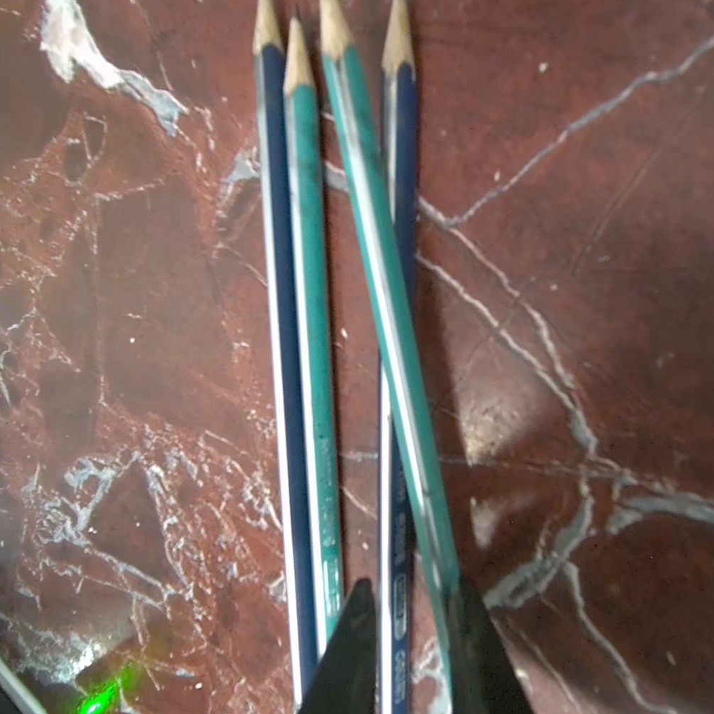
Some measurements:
Is the green pencil @ (400, 360) less than 20 millimetres from the gripper's fingertips? Yes or no? Answer: No
fingertips to the teal pencil @ (300, 90), full move in tool frame pls Answer: To land the fingertips on the teal pencil @ (300, 90), translate the gripper 24 millimetres left, 84 millimetres up and 50 millimetres forward.
What side-to-side motion aligns the claw with the dark blue pencil @ (271, 60)? Answer: The left-right offset of the dark blue pencil @ (271, 60) with respect to the end effector is 31 millimetres left.
Robot self-check: advance 100 millimetres in gripper direction; still short of the dark blue pencil @ (271, 60)? Yes or no? Answer: No
